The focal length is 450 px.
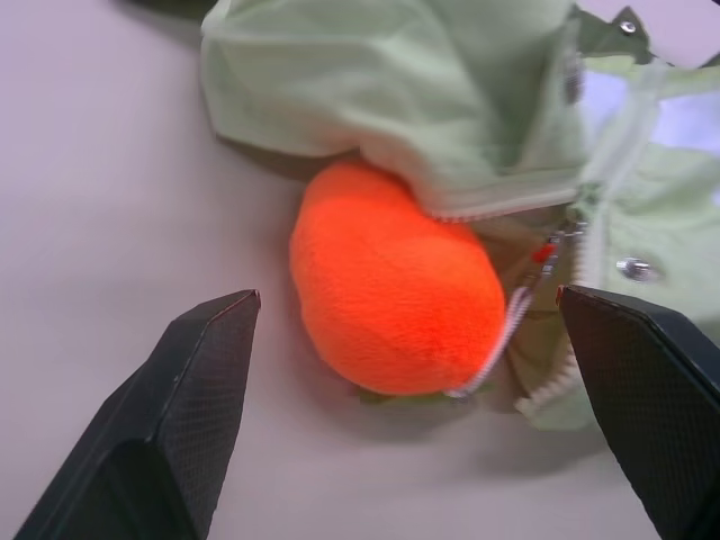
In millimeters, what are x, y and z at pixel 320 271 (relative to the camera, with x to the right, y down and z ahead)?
(-11, 0, 127)

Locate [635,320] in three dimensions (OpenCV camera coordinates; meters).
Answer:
(0.046, 0.008, 0.074)

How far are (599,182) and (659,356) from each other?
9.1cm

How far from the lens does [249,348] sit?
9.4cm

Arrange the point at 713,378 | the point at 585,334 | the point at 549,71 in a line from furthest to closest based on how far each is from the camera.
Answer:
the point at 549,71 > the point at 585,334 > the point at 713,378

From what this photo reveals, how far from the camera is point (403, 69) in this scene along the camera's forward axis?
0.134 meters

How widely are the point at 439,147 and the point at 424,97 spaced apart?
0.054 feet

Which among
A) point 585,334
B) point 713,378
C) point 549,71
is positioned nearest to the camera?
point 713,378

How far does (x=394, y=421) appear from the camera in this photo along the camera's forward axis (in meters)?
0.141

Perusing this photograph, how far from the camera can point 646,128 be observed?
17.6 cm

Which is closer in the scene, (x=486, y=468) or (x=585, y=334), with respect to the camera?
(x=585, y=334)

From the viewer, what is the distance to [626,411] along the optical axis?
7.6cm

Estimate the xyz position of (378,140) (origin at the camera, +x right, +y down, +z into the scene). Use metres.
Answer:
(0.006, -0.041, 0.139)

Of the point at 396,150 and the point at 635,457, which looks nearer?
the point at 635,457

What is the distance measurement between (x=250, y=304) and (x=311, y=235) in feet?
0.144

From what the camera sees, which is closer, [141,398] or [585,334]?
[141,398]

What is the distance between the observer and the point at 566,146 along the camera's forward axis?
0.425 ft

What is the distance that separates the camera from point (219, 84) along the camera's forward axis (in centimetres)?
16.9

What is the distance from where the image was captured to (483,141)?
0.463 ft

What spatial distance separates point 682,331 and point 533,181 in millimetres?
73

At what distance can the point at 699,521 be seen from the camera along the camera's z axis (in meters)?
0.061

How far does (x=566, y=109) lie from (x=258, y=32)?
0.333 feet

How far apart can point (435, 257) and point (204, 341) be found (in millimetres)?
75
